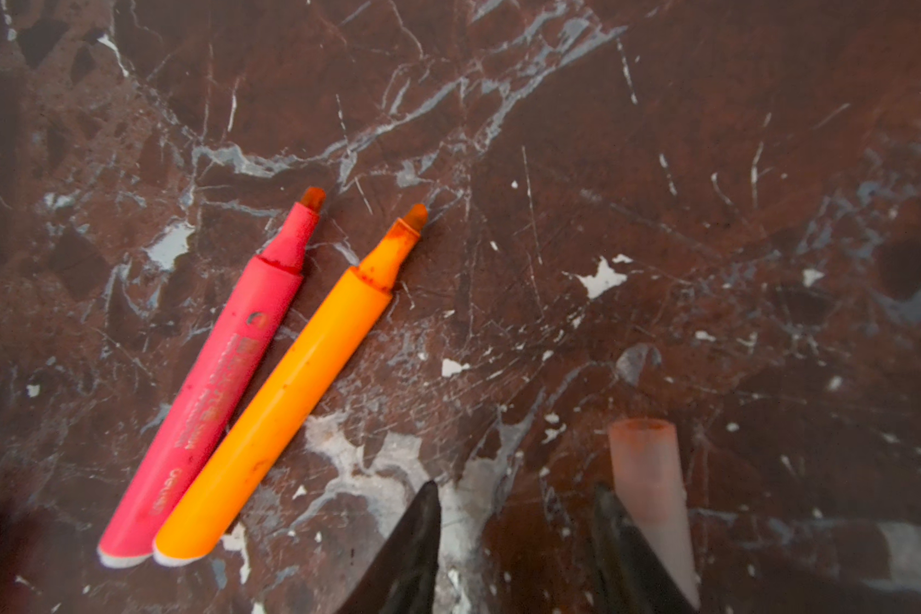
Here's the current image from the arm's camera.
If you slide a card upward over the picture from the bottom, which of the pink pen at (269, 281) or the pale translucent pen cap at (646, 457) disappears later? the pink pen
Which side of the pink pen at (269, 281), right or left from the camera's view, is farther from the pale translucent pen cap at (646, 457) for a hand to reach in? left
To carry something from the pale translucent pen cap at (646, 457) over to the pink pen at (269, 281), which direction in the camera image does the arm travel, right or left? left
